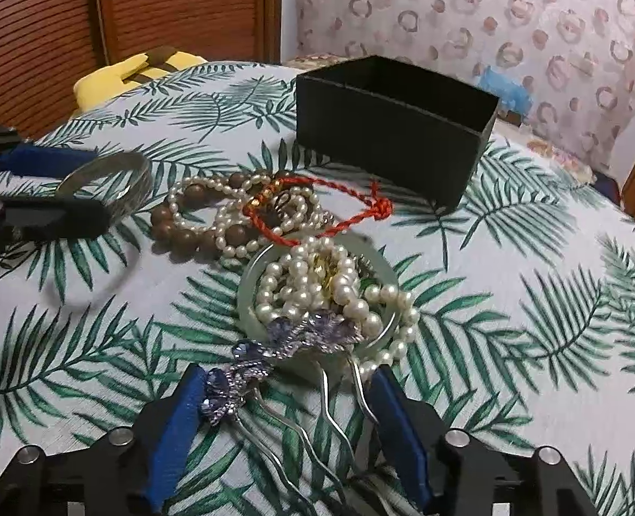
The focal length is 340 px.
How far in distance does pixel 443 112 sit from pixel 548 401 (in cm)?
24.8

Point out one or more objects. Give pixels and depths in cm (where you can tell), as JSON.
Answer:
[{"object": "purple-jewelled hair comb", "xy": [280, 351], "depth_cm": 10.9}, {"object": "pale green bangle", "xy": [252, 292]}, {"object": "red twisted cord", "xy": [322, 203]}]

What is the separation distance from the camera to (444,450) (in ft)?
0.218

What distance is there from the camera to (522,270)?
175mm

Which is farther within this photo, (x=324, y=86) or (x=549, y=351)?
(x=324, y=86)

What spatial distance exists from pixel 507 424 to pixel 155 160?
0.275 metres

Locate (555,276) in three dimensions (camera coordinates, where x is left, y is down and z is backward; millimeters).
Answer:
(-153, 8, -175)

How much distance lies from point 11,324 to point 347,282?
6.99 inches

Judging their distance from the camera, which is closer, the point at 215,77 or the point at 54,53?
the point at 215,77

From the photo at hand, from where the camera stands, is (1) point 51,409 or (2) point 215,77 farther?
(2) point 215,77

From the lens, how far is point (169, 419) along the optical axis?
0.245ft

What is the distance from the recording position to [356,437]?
109 mm

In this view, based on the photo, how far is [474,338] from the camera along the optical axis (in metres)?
0.142

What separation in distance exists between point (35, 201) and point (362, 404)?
5.70 inches

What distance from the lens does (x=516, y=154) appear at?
11.10 inches

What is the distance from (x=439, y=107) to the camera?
27.1 cm

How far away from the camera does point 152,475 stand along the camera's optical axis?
56mm

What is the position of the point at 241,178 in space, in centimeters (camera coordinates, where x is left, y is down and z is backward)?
(4.5, -4.9, -19.5)
